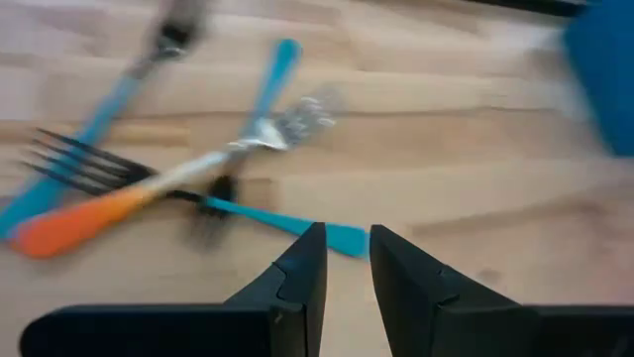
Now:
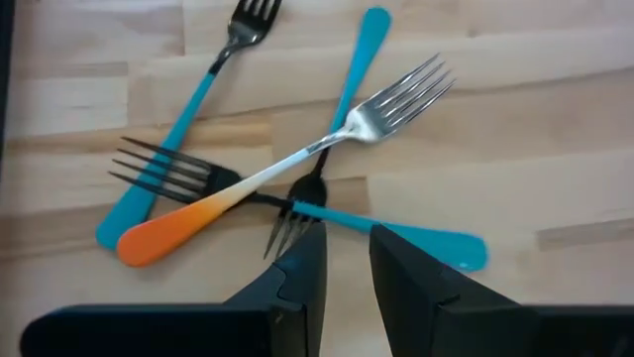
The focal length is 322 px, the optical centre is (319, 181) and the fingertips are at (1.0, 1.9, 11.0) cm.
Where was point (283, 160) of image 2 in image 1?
[200, 161]
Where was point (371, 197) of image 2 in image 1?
[281, 196]
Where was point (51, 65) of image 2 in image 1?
out of view
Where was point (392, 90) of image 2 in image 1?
[300, 109]
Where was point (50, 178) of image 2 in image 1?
out of view
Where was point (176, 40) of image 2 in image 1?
[96, 42]
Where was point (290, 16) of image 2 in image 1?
[211, 37]
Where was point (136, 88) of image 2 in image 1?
[50, 83]
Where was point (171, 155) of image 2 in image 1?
[87, 149]
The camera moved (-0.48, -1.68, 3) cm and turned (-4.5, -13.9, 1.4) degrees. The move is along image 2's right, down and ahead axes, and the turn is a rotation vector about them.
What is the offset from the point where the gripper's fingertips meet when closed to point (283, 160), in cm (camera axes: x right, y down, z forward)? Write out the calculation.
Same point in image 1: (200, 161)
Lens distortion: small
Without the rotation = (200, 161) rotated by (4.5, 13.9, -1.4) degrees = (282, 139)
Shift in y = 139 - 160 = -21 px
Pixels from centre = 139 - 181 = -42 px
Depth = (focal length * move down - pixels from centre * move ahead) / shift = (322 * (-1.68) - (-42) * 3) / (-21) = (-540.96 - (-126)) / (-21) = -414.96 / (-21) = 19.8 cm
Right of the camera = (x - centre x) * depth / focal length = (283 - 319) * 19.8 / 322 = -2.2 cm
Down from the camera = (y - centre y) * depth / focal length = (160 - 181) * 19.8 / 322 = -1.3 cm
Offset = (right, down, depth) - fingertips = (-2.2, -1.3, 19.8) - (1.0, 1.9, 11.0) = (-3.2, -3.2, 8.8) cm
Between the fingers? no
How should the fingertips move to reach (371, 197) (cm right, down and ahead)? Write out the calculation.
Same point in image 1: (281, 196)
Lens distortion: small
Without the rotation = (281, 196) rotated by (4.5, 13.9, -1.4) degrees = (360, 171)
Shift in y = 171 - 197 = -26 px
Pixels from centre = 171 - 181 = -10 px
Depth = (focal length * move down - pixels from centre * move ahead) / shift = (322 * (-1.68) - (-10) * 3) / (-26) = (-540.96 - (-30)) / (-26) = -510.96 / (-26) = 19.7 cm
Right of the camera = (x - centre x) * depth / focal length = (371 - 319) * 19.7 / 322 = 3.2 cm
Down from the camera = (y - centre y) * depth / focal length = (197 - 181) * 19.7 / 322 = 1.0 cm
Offset = (right, down, depth) - fingertips = (3.2, 1.0, 19.7) - (1.0, 1.9, 11.0) = (2.2, -0.9, 8.7) cm
Between the fingers? no
